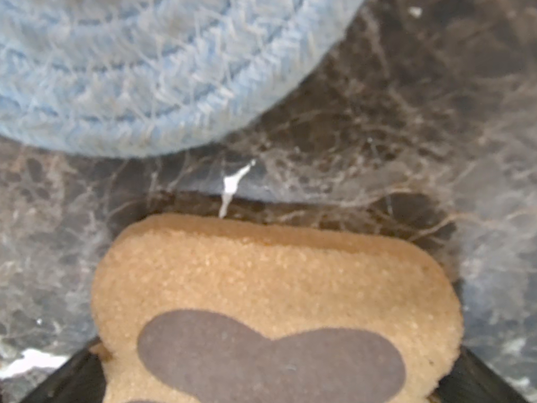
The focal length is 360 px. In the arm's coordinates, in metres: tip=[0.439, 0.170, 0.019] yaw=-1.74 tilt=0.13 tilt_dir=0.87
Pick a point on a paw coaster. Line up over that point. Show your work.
Paw coaster: pixel (275, 269)
Spot straight below the gripper: (266, 368)
Offset right in the image ≈ 0.002 m
Offset up in the image ≈ 0.034 m
Image right, in the arm's axes = (cos(yaw), sin(yaw)) = (cos(-1.74), sin(-1.74)) = (-0.168, -0.986)
Image up, in the arm's axes = (-sin(yaw), cos(yaw)) = (0.986, -0.168)
Move = offset right × image right + offset up × image up = 0.002 × (-0.168, -0.986) + 0.034 × (0.986, -0.168) = (0.033, -0.008) m
Target = tip + move = (0.439, 0.170) + (0.033, -0.008) = (0.472, 0.162) m
Length of the move = √(0.033² + (-0.008)²) = 0.034 m
Already lined up (within 0.02 m)? 0.034 ≥ 0.02, so no
